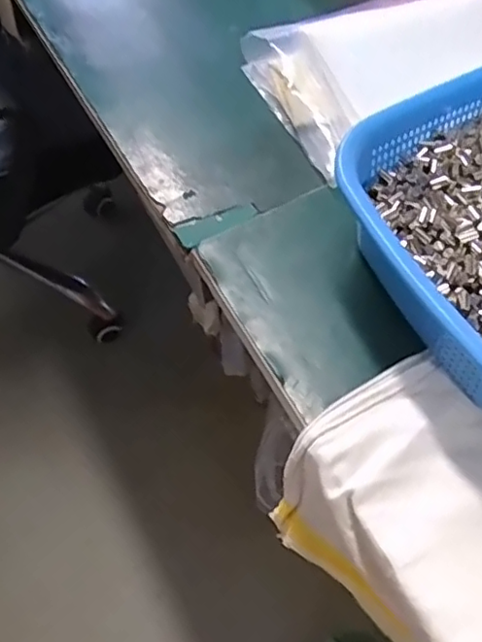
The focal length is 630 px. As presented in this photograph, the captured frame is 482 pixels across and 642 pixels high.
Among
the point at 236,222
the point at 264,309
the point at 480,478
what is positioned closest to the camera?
the point at 480,478

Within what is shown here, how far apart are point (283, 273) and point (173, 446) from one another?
949 mm

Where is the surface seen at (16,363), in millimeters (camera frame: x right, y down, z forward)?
(-445, 85, 1259)

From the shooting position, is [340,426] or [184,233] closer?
[340,426]

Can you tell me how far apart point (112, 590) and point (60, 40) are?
3.562 feet

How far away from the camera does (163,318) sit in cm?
122.7

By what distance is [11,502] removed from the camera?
1289 millimetres

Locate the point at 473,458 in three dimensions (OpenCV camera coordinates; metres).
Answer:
(0.124, 0.074, 0.333)

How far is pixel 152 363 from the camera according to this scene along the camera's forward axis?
4.098ft

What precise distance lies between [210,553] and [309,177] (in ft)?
3.371

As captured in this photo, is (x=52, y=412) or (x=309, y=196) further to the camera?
(x=52, y=412)

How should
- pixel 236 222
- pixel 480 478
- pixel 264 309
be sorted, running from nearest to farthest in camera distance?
pixel 480 478 → pixel 264 309 → pixel 236 222

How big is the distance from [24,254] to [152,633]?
819 mm

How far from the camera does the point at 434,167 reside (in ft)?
1.229

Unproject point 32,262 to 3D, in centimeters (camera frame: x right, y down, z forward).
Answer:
(-44.6, -12.5, 136.3)

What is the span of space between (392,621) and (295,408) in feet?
0.548

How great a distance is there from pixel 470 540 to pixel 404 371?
0.095 meters

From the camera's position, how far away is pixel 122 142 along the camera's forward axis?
0.477 metres

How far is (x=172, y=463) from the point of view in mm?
1295

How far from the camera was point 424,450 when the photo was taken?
0.336 metres

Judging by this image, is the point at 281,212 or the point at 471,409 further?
the point at 281,212

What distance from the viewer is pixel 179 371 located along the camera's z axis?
1262 millimetres

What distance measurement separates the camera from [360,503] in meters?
0.328
